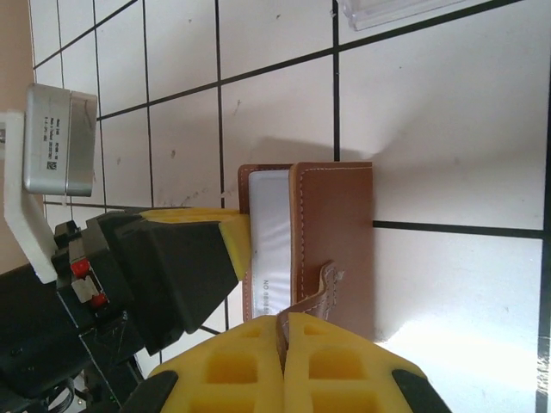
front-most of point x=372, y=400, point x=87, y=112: Point x=372, y=400.
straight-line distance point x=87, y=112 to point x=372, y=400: 14.0 cm.
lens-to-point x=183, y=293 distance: 15.2 cm.
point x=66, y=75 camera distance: 43.1 cm.
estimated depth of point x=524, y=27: 14.1 cm.
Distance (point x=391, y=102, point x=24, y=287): 19.2 cm.
